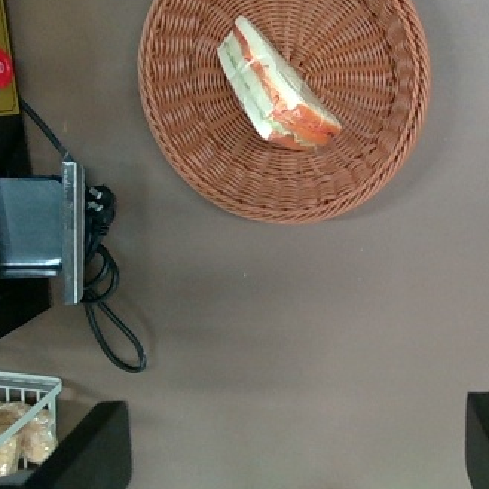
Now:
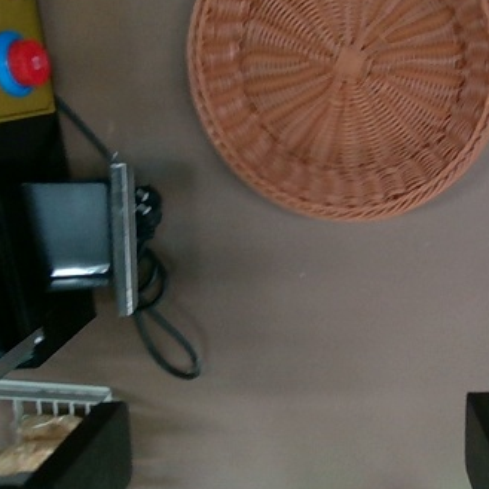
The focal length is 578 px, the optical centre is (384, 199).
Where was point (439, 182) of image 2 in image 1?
[366, 188]
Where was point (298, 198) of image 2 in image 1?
[235, 200]
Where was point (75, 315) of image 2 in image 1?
[27, 304]
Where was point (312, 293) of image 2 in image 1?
[253, 293]
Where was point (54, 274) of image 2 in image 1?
[7, 263]
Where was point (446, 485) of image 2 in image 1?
[380, 487]
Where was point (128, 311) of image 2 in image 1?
[74, 300]
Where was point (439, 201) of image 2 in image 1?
[372, 209]
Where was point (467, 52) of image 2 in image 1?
[396, 70]
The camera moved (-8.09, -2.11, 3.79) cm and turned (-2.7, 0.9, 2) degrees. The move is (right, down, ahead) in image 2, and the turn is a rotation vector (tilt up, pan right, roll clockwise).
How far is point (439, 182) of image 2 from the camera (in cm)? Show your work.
In image 1: (366, 188)
Lens distortion: small
Corrected for the turn = (366, 188) rotated by (2.7, -0.9, -2) degrees = (356, 161)
Disparity in x = 356 − 439 = -83 px
Pixels from centre = 356 − 384 = -28 px
Depth = (focal length × move right − pixels from centre × move ahead) / disparity = (578 × (-8.09) − (-28) × 3.79) / (-83) = (-4676.02 − (-106.12)) / (-83) = -4569.9 / (-83) = 55.1 cm
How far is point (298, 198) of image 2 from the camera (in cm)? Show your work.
In image 1: (235, 200)
Lens distortion: small
Corrected for the turn = (235, 200) rotated by (2.7, -0.9, -2) degrees = (225, 178)
Disparity in x = 225 − 298 = -73 px
Pixels from centre = 225 − 384 = -159 px
Depth = (focal length × move right − pixels from centre × move ahead) / disparity = (578 × (-8.09) − (-159) × 3.79) / (-73) = (-4676.02 − (-602.61)) / (-73) = -4073.41 / (-73) = 55.8 cm
